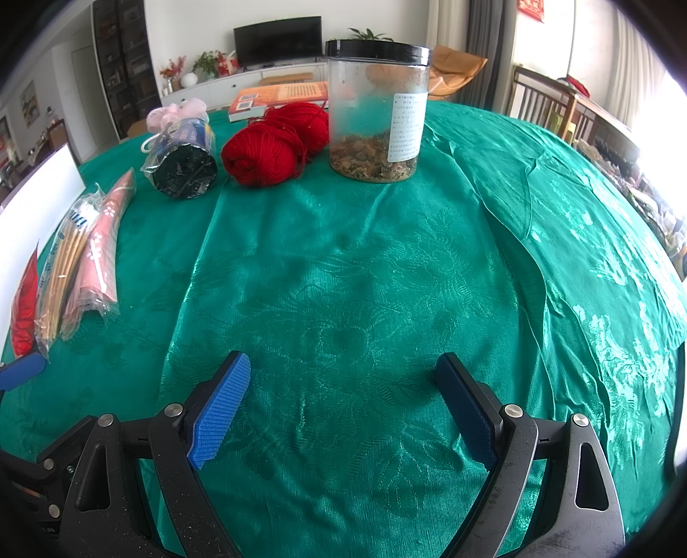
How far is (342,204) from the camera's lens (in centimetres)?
19.1

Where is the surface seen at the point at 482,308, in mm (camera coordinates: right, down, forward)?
(80, 14, 134)

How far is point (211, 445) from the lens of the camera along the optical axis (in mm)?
67

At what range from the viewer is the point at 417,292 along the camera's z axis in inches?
5.57

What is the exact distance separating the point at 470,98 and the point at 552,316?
264.0 centimetres

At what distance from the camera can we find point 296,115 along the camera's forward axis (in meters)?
0.196

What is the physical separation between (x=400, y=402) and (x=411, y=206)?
141 mm

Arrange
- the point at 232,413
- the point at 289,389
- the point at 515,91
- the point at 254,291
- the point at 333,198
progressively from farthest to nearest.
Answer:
the point at 515,91 > the point at 333,198 > the point at 254,291 > the point at 289,389 > the point at 232,413

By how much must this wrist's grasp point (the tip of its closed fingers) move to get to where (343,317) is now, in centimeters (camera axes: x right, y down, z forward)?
(0.1, -2.0, 0.3)

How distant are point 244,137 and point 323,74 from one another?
2599 mm

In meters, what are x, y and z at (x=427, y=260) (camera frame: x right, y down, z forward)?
(0.053, -0.014, 0.156)

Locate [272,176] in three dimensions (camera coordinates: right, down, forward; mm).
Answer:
(-54, -86, 196)

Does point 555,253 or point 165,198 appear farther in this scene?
point 165,198

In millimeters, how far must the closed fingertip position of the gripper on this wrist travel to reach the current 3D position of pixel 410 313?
42

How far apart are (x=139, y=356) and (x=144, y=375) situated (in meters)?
0.014

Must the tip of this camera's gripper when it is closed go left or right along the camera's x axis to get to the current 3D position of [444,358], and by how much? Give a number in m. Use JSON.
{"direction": "right", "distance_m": 0.043}

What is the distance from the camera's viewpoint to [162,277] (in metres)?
0.151

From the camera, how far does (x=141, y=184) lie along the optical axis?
0.792 ft

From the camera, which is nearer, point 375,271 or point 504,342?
point 504,342

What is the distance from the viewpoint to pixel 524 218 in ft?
0.612

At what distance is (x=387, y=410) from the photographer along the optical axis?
10.4 cm

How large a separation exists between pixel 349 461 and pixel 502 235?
17.4 centimetres

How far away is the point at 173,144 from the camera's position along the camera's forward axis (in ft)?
0.559

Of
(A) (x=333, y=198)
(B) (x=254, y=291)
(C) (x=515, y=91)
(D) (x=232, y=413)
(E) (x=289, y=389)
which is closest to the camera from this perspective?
(D) (x=232, y=413)

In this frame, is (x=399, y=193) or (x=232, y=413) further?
(x=399, y=193)

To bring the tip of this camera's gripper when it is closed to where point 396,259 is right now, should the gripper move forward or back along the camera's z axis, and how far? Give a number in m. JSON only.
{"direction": "forward", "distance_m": 0.027}

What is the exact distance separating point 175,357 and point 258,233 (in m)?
0.097
